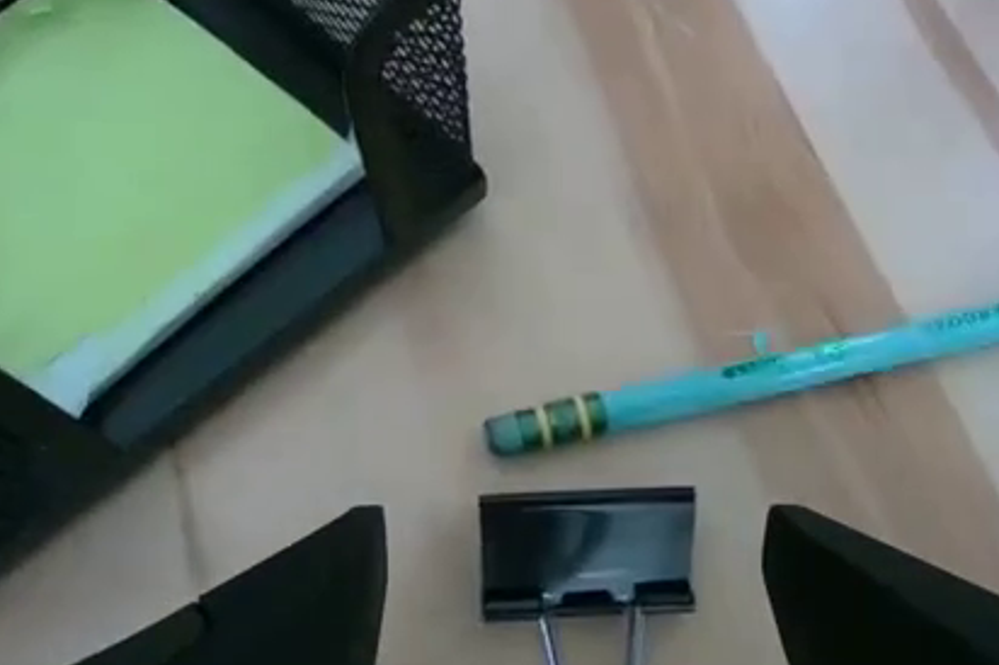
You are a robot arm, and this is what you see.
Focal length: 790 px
Suppose you stand behind the camera facing the same way. Which shoulder, left or right, is the teal pencil @ (893, 348) closer to?
right

Looking from the camera, should the label 'the teal pencil @ (893, 348) is on the right of the small black binder clip @ (583, 554)' be rejected?
no

